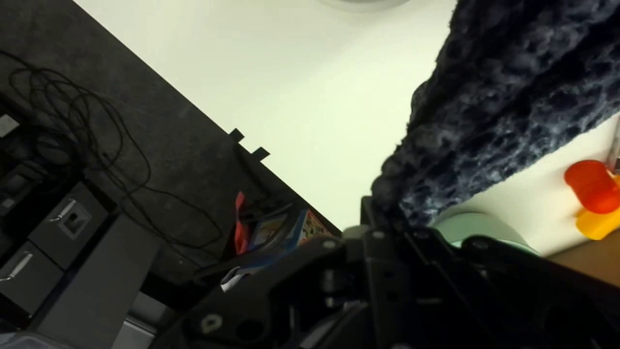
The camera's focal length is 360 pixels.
Find the distance between the spot at (108, 157) and the spot at (123, 130).
(A) 0.12 meters (B) 0.06 meters (C) 0.22 meters
(C) 0.22 meters
Depth ordering question: the spot at (304, 136) in front of the spot at (59, 34) relative to the camera?
(A) Yes (B) No
(A) Yes
How far is the spot at (59, 34) from the spot at (422, 251)?
(A) 5.94 meters (B) 2.48 meters (C) 3.83 meters (D) 1.60 meters
(D) 1.60 meters
How far is the spot at (123, 130) from me, looking through this camera?
(A) 0.76 meters (B) 1.54 meters (C) 1.08 meters (D) 2.19 meters
(B) 1.54 meters
